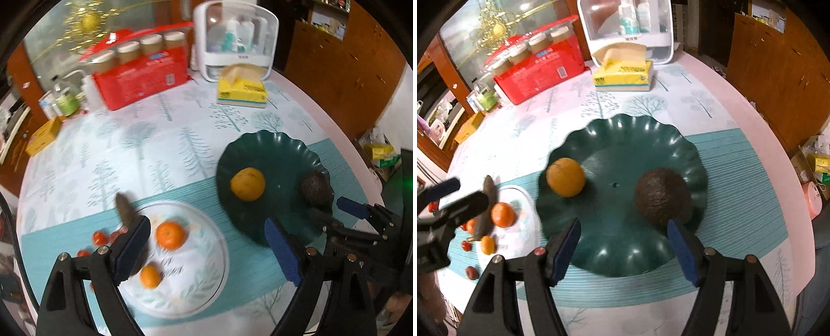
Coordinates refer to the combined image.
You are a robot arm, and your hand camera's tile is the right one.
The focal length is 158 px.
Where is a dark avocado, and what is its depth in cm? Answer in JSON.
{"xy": [662, 196], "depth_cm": 15.0}
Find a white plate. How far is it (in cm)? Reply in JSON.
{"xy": [525, 206], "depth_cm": 22.9}
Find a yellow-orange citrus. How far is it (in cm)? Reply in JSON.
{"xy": [565, 177], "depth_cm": 18.5}
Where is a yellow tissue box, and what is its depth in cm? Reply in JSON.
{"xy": [623, 75], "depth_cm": 29.3}
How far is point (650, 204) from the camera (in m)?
0.154
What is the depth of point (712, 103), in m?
0.280
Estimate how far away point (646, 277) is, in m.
0.162
